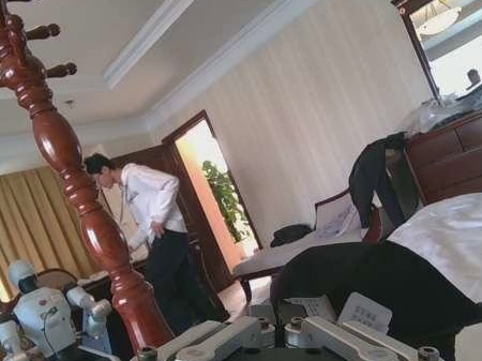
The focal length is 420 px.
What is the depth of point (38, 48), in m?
3.210
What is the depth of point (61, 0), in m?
2.790
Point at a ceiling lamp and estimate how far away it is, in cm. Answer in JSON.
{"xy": [443, 19], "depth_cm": 299.3}
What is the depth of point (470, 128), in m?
2.696
